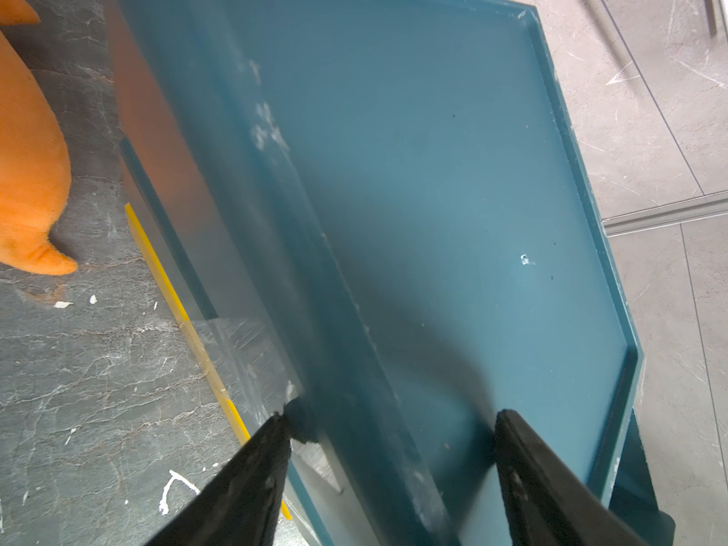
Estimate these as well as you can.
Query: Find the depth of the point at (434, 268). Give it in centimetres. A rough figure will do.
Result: 8 centimetres from the camera.
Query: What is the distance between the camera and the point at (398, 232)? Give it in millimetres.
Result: Approximately 79 millimetres.
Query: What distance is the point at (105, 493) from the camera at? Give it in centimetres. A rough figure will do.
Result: 21 centimetres, roughly.
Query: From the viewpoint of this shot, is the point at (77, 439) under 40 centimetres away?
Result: Yes
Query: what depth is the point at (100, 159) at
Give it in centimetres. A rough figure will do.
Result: Close to 23 centimetres.
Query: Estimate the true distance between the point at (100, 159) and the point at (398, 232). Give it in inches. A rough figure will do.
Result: I get 10 inches.
